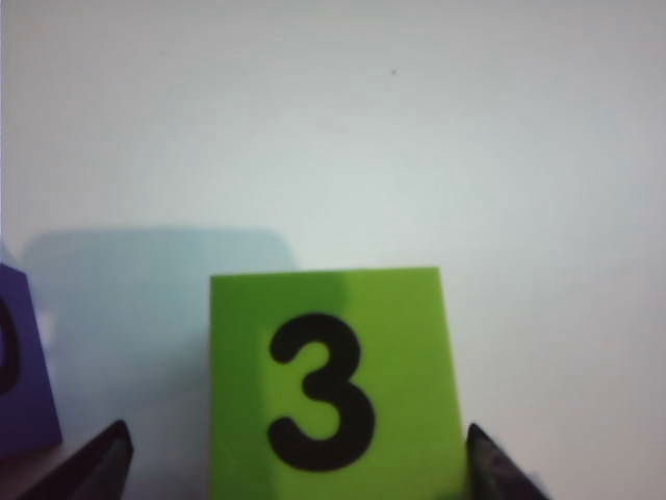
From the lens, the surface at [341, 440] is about 89 mm away.
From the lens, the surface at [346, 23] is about 179 mm away.
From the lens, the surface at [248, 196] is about 155 mm away.
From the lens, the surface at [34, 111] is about 156 mm away.
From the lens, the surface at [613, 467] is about 142 mm away.
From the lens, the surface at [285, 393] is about 90 mm away.
